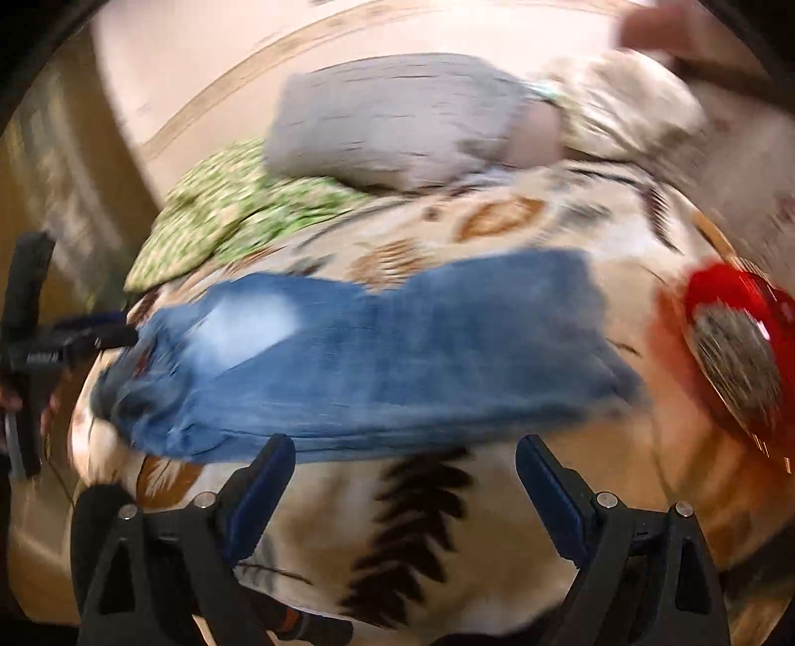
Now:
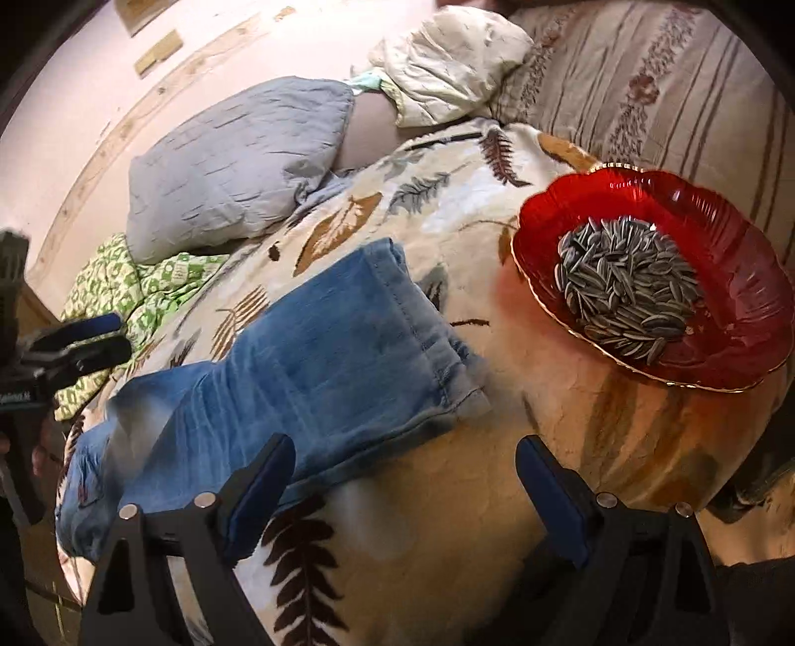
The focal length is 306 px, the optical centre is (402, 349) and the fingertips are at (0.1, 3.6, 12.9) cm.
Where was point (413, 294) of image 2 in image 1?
[598, 305]
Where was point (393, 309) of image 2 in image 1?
[581, 314]
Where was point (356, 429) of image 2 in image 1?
[510, 398]
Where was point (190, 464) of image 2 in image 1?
[319, 376]
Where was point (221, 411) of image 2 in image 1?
[380, 337]
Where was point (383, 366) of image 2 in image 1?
[558, 354]
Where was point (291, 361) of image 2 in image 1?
[472, 320]
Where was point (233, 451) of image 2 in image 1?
[380, 381]
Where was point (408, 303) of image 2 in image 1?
[594, 310]
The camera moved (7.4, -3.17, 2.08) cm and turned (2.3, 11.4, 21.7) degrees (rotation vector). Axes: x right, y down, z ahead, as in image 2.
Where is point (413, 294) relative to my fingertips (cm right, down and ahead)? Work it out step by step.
Same point in image 1: (598, 305)
Lens distortion: too large to triangulate
Depth by eye ≈ 18.8 cm
Right of the camera = (x − centre x) × depth ÷ focal length = (413 − 402) × 18.8 ÷ 306 = 0.7 cm
Down from the camera = (y − centre y) × depth ÷ focal length = (294 − 349) × 18.8 ÷ 306 = -3.4 cm
From the fingertips = (right, down, depth) − fingertips = (0.7, -3.4, 18.8) − (0.1, 3.6, 12.9) = (0.6, -7.0, 5.9) cm
Between the fingers? no
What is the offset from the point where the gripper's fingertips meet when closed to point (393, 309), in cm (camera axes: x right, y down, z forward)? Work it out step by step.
Same point in image 1: (581, 314)
Lens distortion: too large to triangulate
Depth by eye ≈ 18.8 cm
Right of the camera = (x − centre x) × depth ÷ focal length = (393 − 402) × 18.8 ÷ 306 = -0.6 cm
Down from the camera = (y − centre y) × depth ÷ focal length = (309 − 349) × 18.8 ÷ 306 = -2.5 cm
From the fingertips = (right, down, depth) − fingertips = (-0.6, -2.5, 18.8) − (0.1, 3.6, 12.9) = (-0.7, -6.1, 5.9) cm
Between the fingers? no
